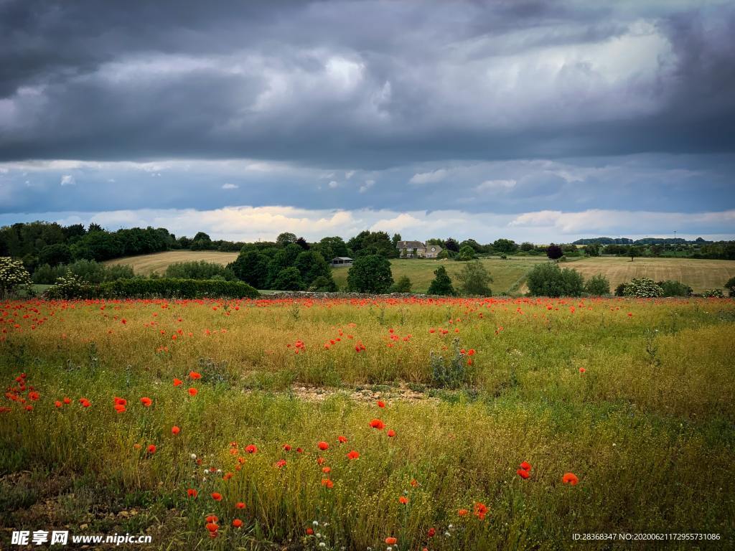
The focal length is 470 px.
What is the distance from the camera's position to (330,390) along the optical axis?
8.41 m

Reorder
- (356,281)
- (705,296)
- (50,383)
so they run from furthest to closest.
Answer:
(356,281) > (705,296) > (50,383)

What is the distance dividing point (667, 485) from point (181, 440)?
5.19 meters

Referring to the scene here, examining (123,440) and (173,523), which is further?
(123,440)

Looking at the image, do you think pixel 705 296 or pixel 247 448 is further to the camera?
pixel 705 296

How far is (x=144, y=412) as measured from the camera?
19.0ft

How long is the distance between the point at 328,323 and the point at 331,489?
9.97 m

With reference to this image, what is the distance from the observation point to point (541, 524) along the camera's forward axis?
4.16 m

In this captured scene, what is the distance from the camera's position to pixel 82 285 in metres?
23.1

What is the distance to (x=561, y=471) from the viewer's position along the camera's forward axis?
4953 mm

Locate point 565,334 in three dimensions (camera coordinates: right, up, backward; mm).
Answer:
(5334, -1597, -12625)

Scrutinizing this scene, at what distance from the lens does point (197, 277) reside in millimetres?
59688

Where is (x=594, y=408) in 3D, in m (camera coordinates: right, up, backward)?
(3.54, -2.07, -7.29)

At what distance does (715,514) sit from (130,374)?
320 inches

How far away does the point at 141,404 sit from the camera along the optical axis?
607 centimetres

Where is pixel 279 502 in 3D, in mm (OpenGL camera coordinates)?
(-773, -1998, -4117)

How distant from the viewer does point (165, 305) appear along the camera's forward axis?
54.4 ft

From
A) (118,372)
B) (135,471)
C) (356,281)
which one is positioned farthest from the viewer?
(356,281)

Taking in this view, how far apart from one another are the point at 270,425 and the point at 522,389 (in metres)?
4.59

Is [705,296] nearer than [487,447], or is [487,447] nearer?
[487,447]

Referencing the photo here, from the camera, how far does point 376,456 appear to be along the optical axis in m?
4.86

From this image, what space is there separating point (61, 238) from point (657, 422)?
8435 cm

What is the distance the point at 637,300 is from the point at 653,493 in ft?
62.9
